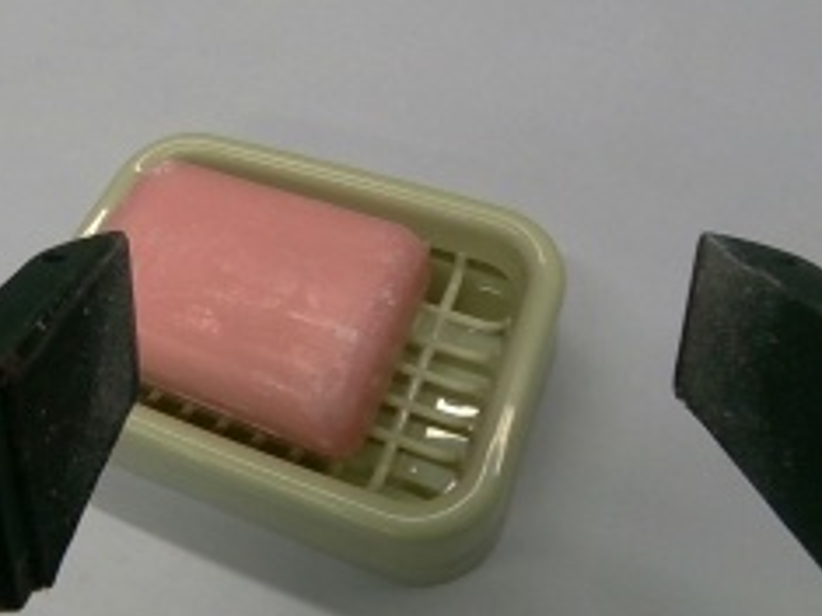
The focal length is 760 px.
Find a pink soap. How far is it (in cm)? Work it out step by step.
Pixel: (281, 278)
Edge pixels: (207, 407), (289, 194)
Size in the image = √((289 − 207)² + (407 − 194)²) = 228 px
Actual size ≈ 5.2 cm
Distance = focal length × actual size / size in the image = 760 × 5.2 / 228 = 17.3 cm
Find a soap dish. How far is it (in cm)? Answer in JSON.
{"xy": [393, 505], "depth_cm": 15.1}
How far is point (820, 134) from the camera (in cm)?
22.9
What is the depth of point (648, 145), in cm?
23.4
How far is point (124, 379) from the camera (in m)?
0.09
